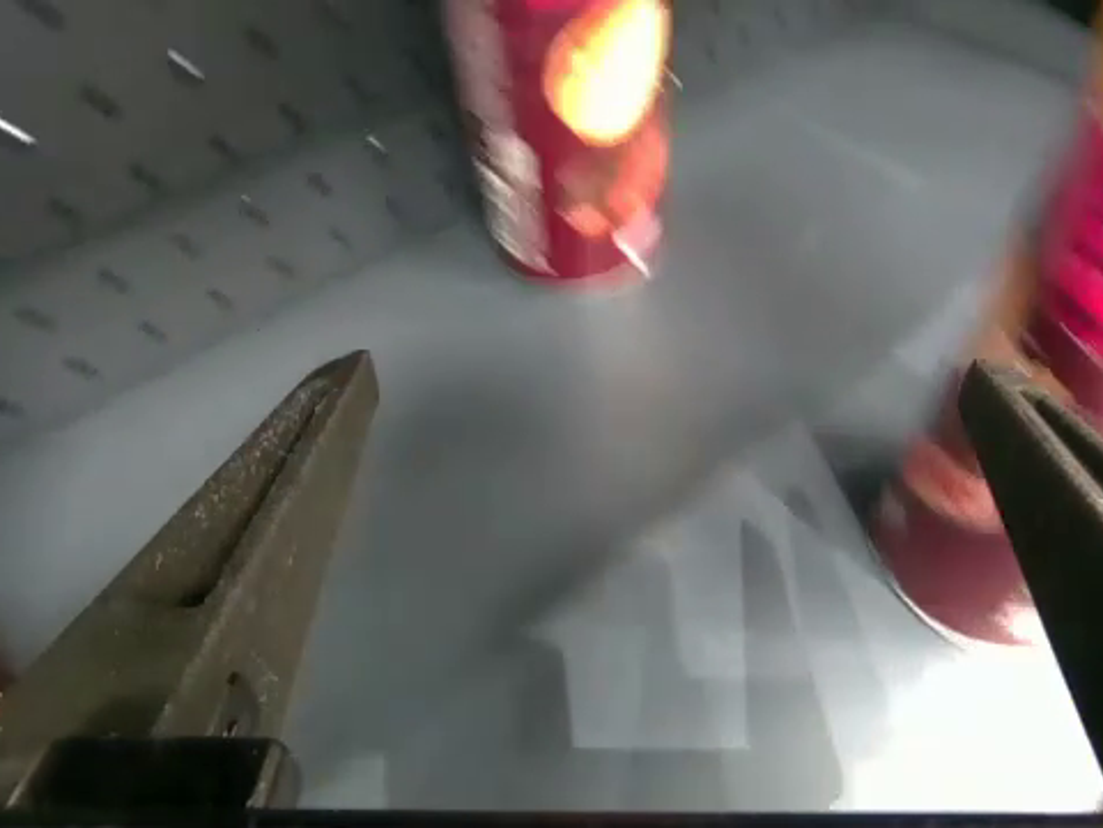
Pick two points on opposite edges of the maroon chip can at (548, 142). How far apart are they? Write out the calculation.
Actual size ~ 6.6 cm
Edges: (472, 142), (667, 142)
Size in the image = 667 - 472 = 195 px
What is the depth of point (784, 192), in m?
0.300
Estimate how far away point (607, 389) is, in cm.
24.0
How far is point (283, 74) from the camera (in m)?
0.238
